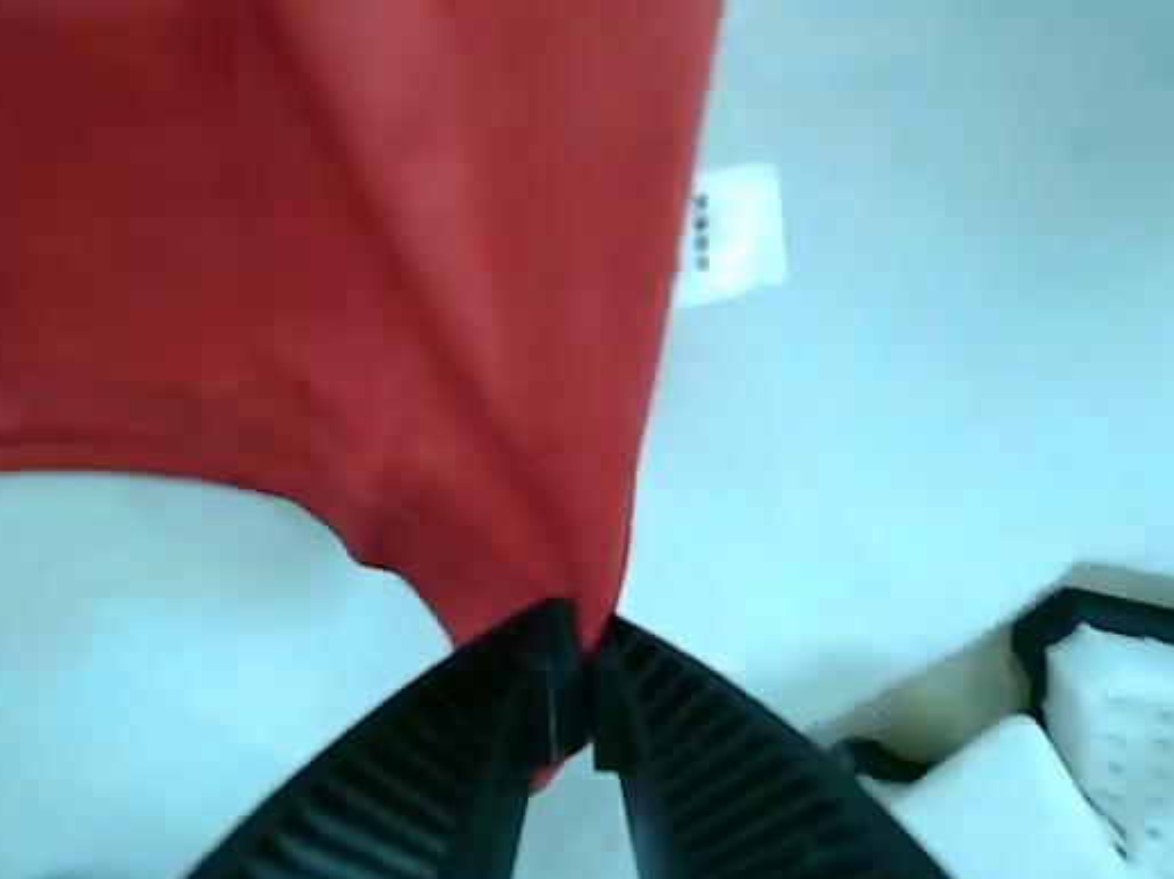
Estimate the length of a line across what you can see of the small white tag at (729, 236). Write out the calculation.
Actual size ≈ 1.9 cm
Edges: (729, 168), (729, 297)
Size in the image = 297 - 168 = 129 px
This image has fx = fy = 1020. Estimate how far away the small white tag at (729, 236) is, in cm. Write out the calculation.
Depth = focal length × actual size / size in the image = 1020 × 1.9 / 129 = 15.0 cm
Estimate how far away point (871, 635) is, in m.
0.199
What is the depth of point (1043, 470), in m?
0.184
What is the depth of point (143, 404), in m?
0.153
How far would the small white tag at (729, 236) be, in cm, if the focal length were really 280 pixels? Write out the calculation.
Depth = focal length × actual size / size in the image = 280 × 1.9 / 129 = 4.1 cm
